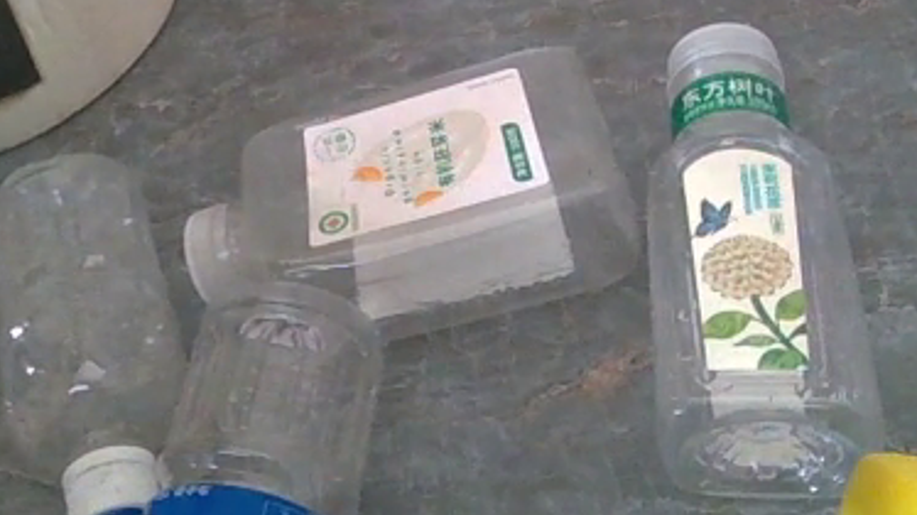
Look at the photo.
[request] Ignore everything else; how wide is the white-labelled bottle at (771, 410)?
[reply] about 0.056m
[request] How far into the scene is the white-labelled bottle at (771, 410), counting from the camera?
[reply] about 0.248m
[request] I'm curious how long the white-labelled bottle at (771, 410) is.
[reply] about 0.161m
